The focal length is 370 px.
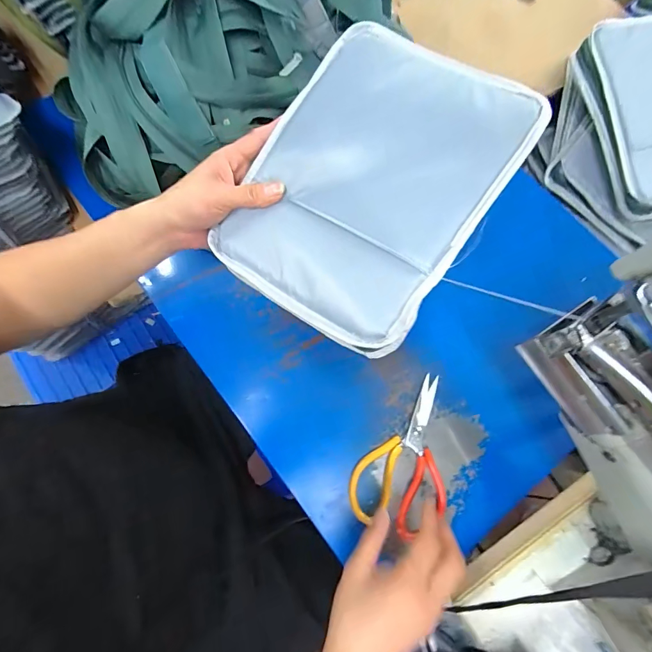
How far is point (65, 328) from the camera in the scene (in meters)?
0.716

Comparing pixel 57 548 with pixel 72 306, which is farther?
pixel 72 306

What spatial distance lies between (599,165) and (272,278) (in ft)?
1.813

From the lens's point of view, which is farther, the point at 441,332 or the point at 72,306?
the point at 441,332

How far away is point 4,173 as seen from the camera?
1.505 feet

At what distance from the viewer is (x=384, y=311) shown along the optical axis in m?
0.316

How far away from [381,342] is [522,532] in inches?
11.35

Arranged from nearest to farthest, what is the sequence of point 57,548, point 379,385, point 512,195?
point 57,548 < point 379,385 < point 512,195

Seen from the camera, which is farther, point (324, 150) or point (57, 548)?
point (324, 150)

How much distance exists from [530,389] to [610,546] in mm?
289

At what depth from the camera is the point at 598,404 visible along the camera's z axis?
253 mm

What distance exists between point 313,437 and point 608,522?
1.092 ft

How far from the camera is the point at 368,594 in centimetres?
33.3

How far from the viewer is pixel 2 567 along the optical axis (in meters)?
0.191

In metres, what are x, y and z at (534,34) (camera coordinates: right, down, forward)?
(0.383, -0.536, 0.677)

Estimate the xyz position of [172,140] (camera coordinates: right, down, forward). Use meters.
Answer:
(-0.182, -0.220, 0.438)

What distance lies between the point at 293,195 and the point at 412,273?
0.482ft

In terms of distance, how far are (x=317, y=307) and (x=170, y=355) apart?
0.355 meters

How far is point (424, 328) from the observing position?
0.696 meters

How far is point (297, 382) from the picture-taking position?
0.499 m

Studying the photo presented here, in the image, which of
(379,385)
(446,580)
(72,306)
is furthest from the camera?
(379,385)

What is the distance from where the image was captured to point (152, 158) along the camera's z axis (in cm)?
46.1

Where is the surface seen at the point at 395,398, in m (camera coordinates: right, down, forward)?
(0.091, 0.096, 0.484)
